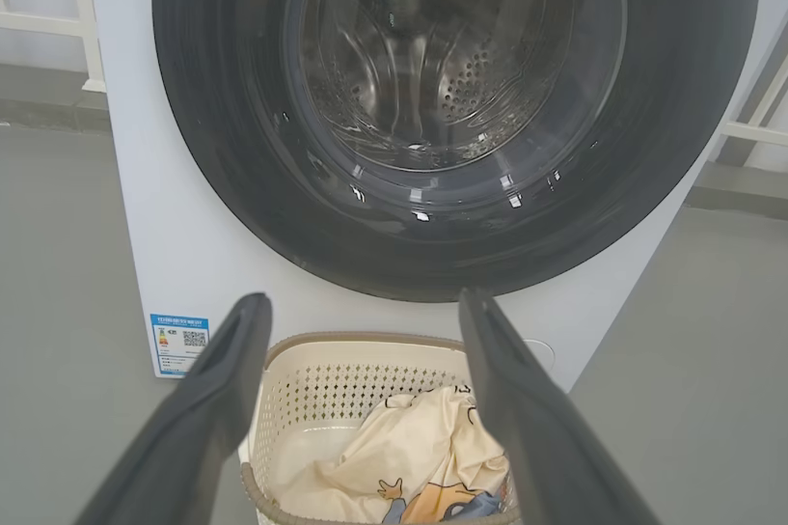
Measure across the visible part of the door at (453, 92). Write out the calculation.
True size ≈ 45.6 cm
Opposite edges: (166, 92), (730, 92)
Size in the image = 730 − 166 = 564 px
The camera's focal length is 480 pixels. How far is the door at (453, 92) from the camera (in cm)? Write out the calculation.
Distance = focal length × true size ÷ size in the image = 480 × 45.6 ÷ 564 = 38.8 cm
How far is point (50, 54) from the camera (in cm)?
109.9
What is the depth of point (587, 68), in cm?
42.1
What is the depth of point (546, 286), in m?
0.559
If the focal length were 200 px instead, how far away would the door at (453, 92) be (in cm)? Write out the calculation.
Distance = focal length × true size ÷ size in the image = 200 × 45.6 ÷ 564 = 16.2 cm
